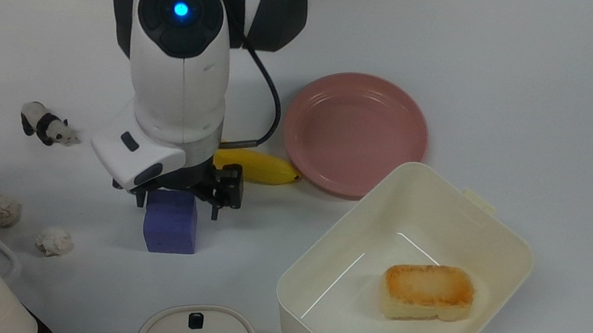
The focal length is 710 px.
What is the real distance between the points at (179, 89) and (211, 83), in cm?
2.8
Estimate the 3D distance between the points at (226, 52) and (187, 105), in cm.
5.6
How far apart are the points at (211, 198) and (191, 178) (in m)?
0.076
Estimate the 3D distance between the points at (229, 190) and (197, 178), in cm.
5.5
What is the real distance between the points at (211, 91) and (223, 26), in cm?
5.7
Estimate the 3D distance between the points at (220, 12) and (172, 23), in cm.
4.1
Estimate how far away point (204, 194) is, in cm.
81.4
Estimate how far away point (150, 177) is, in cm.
69.3
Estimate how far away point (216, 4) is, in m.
0.576
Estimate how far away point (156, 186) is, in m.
0.809
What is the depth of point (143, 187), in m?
0.816
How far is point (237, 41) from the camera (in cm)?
67.0
